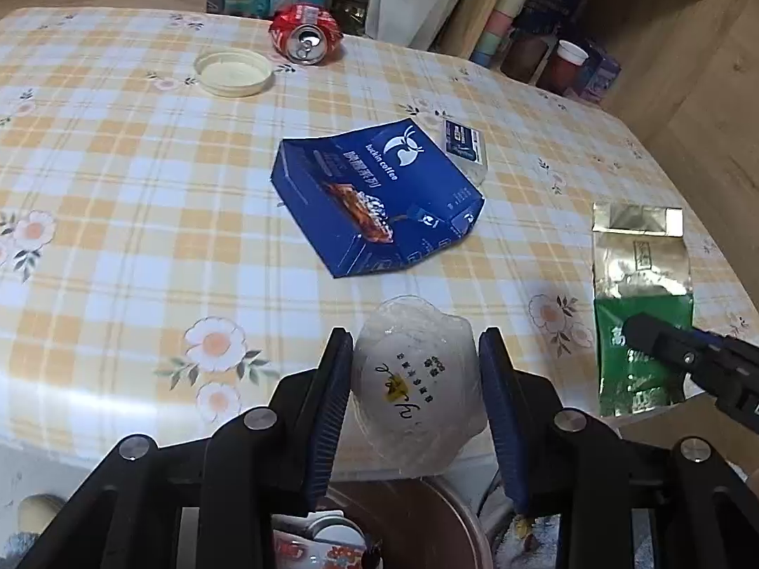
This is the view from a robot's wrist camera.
Input: Tell me how far it is between the flat blue coffee box at (378, 200) and the crushed red can at (306, 35). Reply in plain English.
Output: Roughly 26.6cm in a straight line.
Input: Tell me how far it is between the blue label at (464, 140) and the yellow checked cloth at (101, 196). Reply in plain English.
Output: Roughly 35.6cm in a straight line.
Input: Tell me how far it is between the round brown trash bin at (452, 568) and the cream round lid at (234, 71). Reply in plain English.
Output: Roughly 60.0cm in a straight line.
Input: Please work out how wide the flat blue coffee box is. Reply in plain English.
Output: Looks like 16.0cm.
